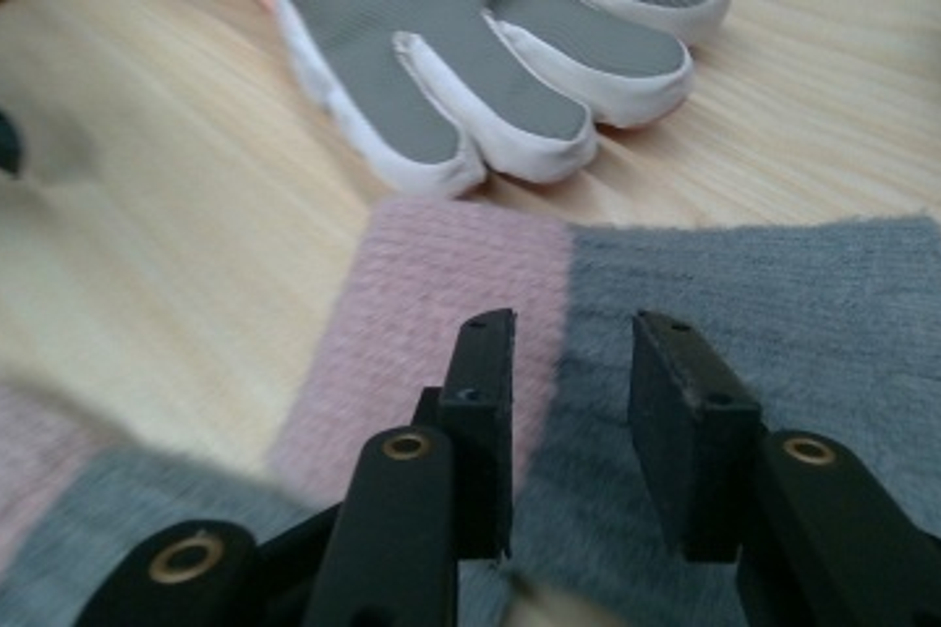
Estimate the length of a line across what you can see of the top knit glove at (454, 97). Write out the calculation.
True size ≈ 10.8 cm
Endpoints: (312, 97), (683, 97)
Size in pixels = 683 - 312 = 371 px
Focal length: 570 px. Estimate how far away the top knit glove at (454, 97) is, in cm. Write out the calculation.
Depth = focal length · true size / size in pixels = 570 · 10.8 / 371 = 16.6 cm
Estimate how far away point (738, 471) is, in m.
0.072
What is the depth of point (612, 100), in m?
0.155
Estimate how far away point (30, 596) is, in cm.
11.7
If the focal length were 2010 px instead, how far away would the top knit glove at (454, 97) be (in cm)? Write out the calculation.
Depth = focal length · true size / size in pixels = 2010 · 10.8 / 371 = 58.5 cm
